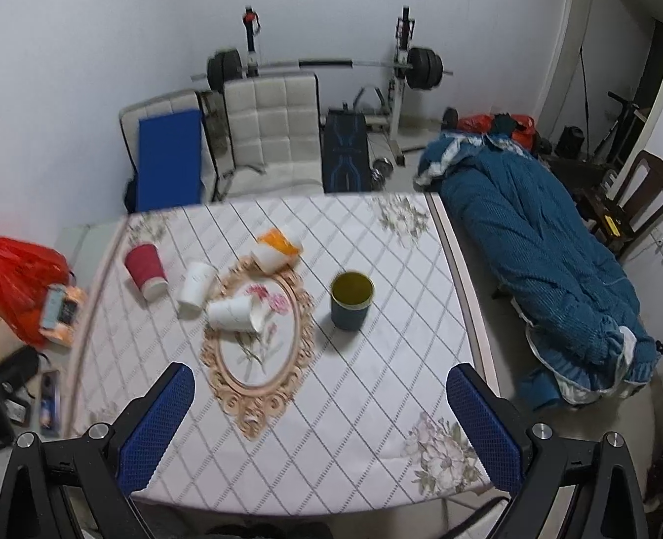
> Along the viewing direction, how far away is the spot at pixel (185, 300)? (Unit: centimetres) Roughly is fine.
53
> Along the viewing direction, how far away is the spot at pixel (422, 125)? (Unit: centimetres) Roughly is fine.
237
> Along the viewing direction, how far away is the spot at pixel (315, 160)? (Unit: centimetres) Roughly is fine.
133
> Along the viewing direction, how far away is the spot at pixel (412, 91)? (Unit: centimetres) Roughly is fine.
210
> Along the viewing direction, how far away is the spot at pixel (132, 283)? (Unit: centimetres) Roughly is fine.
60
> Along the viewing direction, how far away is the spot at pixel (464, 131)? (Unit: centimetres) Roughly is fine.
195
